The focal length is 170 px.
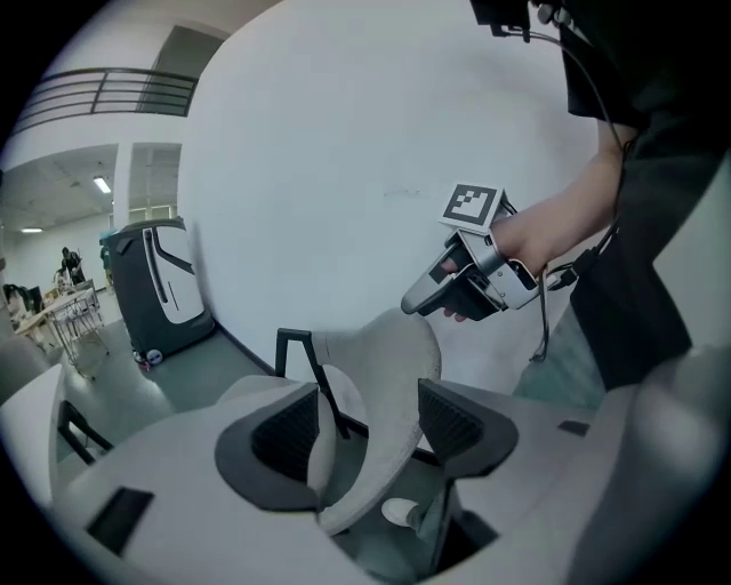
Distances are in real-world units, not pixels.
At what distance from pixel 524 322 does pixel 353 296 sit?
47.7cm

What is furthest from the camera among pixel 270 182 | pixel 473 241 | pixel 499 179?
pixel 270 182

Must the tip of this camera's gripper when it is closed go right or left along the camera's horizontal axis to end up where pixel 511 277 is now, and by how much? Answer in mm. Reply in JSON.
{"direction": "right", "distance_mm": 146}

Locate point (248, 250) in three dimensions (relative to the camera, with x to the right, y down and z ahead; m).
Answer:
(-0.591, -0.214, 0.742)

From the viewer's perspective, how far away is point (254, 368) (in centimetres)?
101.9

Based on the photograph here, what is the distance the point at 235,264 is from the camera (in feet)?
2.763

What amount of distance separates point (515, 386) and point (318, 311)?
69.8cm

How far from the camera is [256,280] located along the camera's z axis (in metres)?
0.772

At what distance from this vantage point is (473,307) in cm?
21.9

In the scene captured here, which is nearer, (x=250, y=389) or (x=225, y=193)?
(x=250, y=389)

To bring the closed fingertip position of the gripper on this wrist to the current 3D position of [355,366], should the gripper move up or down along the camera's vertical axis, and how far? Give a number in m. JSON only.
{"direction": "down", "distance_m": 0.129}

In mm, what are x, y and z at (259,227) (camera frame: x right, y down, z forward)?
(-471, -288, 654)

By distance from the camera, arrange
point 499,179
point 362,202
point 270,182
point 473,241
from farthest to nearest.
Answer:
1. point 270,182
2. point 362,202
3. point 499,179
4. point 473,241

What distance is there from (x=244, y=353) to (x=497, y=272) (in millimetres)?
1528

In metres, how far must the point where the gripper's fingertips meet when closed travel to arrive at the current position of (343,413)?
0.857

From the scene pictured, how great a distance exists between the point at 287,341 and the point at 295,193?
1.626 ft

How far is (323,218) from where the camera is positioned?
1.633 feet

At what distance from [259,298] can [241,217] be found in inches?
16.68

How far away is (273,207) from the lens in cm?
58.4

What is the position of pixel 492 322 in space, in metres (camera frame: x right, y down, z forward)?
(0.312, 0.072, 0.373)

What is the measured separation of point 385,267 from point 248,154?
85.3cm

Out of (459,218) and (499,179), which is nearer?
(459,218)

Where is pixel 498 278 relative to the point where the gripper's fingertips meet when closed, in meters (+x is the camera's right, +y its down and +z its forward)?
(0.135, -0.071, 0.053)

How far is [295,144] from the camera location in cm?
46.4

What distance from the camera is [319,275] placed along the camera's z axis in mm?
571

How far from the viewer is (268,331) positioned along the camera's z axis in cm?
85.8

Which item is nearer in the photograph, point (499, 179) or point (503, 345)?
point (499, 179)
